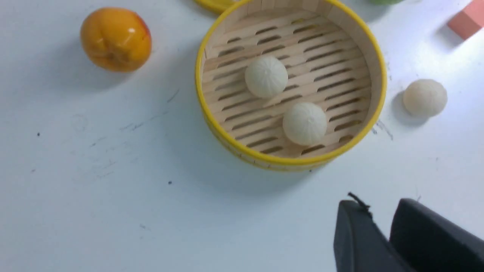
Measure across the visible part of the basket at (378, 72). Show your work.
True size ≈ 21.9 cm
Opposite edges: (195, 85), (387, 85)
Size in pixels = 387 − 195 = 192 px
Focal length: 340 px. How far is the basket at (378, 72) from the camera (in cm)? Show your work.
Depth = focal length × true size / size in pixels = 340 × 21.9 / 192 = 38.8 cm
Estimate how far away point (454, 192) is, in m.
0.44
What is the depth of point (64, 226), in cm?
41.6
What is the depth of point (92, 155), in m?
0.44
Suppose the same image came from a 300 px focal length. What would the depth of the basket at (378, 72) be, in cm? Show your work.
Depth = focal length × true size / size in pixels = 300 × 21.9 / 192 = 34.2 cm
